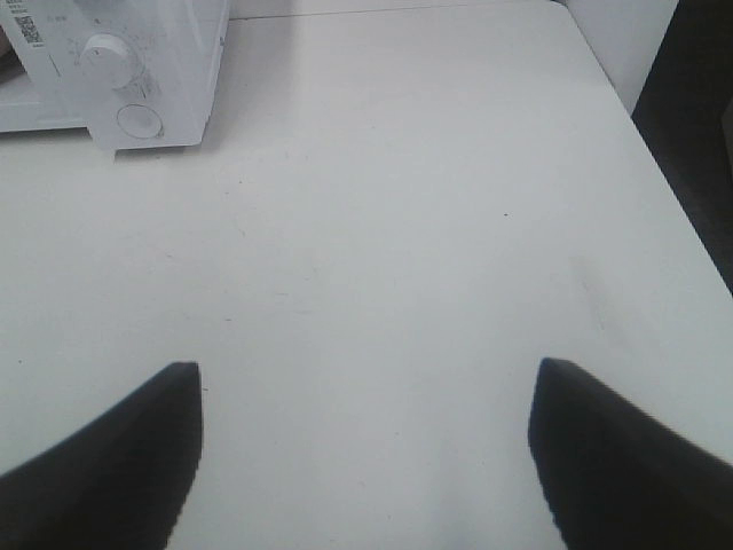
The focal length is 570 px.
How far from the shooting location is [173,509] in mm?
104

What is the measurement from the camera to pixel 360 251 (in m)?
0.453

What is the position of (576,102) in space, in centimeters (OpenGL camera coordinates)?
(20.7, 14.8, -56.7)

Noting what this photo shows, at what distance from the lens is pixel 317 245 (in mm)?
458

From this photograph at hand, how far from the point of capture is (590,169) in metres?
0.506

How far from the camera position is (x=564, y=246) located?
0.450m

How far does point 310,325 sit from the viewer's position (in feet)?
1.349

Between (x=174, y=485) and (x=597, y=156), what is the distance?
49.6 centimetres

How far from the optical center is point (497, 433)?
358mm

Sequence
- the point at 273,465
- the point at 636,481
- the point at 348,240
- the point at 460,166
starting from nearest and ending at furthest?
the point at 636,481
the point at 273,465
the point at 348,240
the point at 460,166

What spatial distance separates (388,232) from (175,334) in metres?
0.180

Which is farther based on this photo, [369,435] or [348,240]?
[348,240]

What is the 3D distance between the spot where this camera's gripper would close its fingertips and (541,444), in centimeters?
3.6

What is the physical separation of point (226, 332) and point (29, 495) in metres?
0.347

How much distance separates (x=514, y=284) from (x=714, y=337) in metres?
0.135

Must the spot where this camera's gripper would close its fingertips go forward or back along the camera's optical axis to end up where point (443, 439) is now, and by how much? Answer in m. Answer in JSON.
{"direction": "forward", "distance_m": 0.236}

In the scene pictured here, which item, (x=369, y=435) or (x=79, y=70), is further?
(x=79, y=70)

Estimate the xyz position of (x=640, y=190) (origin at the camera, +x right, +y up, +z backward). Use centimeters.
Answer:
(23.2, 5.3, -48.7)

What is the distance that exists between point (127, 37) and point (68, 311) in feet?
0.684

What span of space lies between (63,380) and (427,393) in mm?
246

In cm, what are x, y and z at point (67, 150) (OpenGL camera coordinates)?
(-28.0, 9.6, -54.1)

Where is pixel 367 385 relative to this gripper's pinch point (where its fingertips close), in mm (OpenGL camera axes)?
(1, -57, -260)

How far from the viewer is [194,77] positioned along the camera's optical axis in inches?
19.50

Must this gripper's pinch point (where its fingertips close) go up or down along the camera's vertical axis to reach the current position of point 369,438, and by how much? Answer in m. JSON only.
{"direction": "down", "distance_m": 0.085}

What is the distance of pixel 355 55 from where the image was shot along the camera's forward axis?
0.629m

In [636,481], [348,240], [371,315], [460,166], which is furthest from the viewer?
[460,166]
